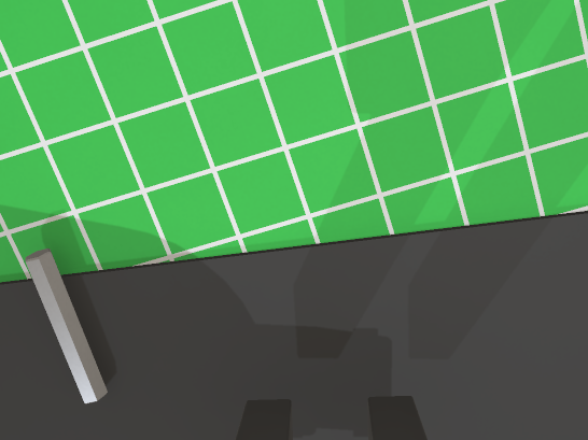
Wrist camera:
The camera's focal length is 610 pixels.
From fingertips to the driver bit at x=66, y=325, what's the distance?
That's about 5.6 centimeters.
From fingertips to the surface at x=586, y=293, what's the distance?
That's about 5.8 centimeters.
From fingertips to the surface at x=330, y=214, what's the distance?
That's about 4.3 centimeters.
